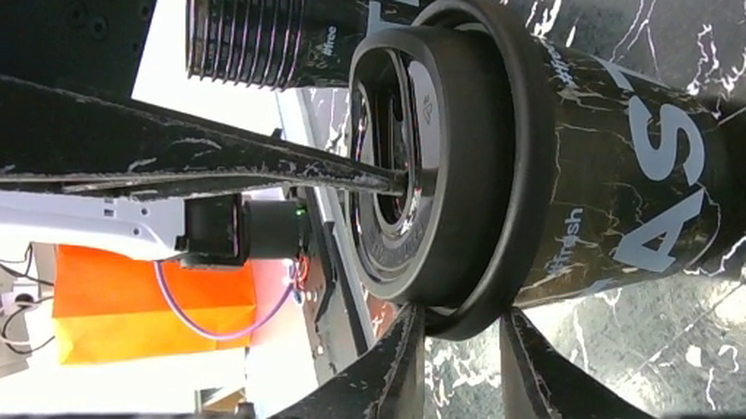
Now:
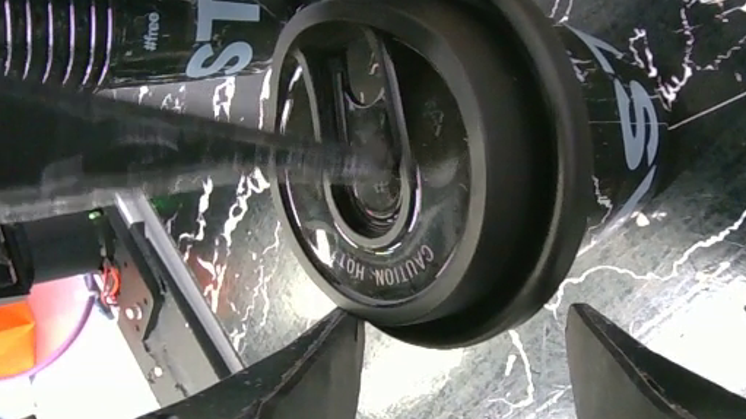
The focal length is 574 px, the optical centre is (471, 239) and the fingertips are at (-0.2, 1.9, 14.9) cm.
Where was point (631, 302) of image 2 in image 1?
[680, 299]
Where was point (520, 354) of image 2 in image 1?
[581, 349]
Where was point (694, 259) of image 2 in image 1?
[740, 253]
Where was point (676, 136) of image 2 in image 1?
[731, 127]
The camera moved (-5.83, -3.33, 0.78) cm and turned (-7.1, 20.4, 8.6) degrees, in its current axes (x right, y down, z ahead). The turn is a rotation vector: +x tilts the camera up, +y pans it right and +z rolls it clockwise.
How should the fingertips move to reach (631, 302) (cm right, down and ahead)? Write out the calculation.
Match in image 1: (680, 299)
Lens distortion: small
Without the rotation = (680, 299) rotated by (7.1, -20.4, -8.6) degrees = (468, 211)
Shift in x = 468 − 631 = -163 px
Pixels from centre = 468 − 471 = -3 px
Depth = (focal length × move right − pixels from centre × move ahead) / shift = (574 × (-5.83) − (-3) × 0.78) / (-163) = (-3346.42 − (-2.34)) / (-163) = -3344.08 / (-163) = 20.5 cm
Right of the camera = (x − centre x) × depth / focal length = (631 − 471) × 20.5 / 574 = 5.7 cm
Down from the camera = (y − centre y) × depth / focal length = (302 − 239) × 20.5 / 574 = 2.2 cm
From the fingertips = (right, down, depth) − fingertips = (5.7, 2.2, 20.5) − (-0.2, 1.9, 14.9) = (5.9, 0.3, 5.6) cm
Between the fingers? no
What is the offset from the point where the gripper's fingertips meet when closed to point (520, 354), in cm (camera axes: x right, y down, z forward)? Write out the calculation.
Match in image 1: (581, 349)
Lens distortion: small
Without the rotation = (581, 349) rotated by (7.1, -20.4, -8.6) degrees = (384, 274)
Shift in x = 384 − 520 = -136 px
Pixels from centre = 384 − 471 = -87 px
Depth = (focal length × move right − pixels from centre × move ahead) / shift = (574 × (-5.83) − (-87) × 0.78) / (-136) = (-3346.42 − (-67.86)) / (-136) = -3278.56 / (-136) = 24.1 cm
Right of the camera = (x − centre x) × depth / focal length = (520 − 471) × 24.1 / 574 = 2.1 cm
Down from the camera = (y − centre y) × depth / focal length = (354 − 239) × 24.1 / 574 = 4.8 cm
From the fingertips = (right, down, depth) − fingertips = (2.1, 4.8, 24.1) − (-0.2, 1.9, 14.9) = (2.3, 2.9, 9.2) cm
Between the fingers? no
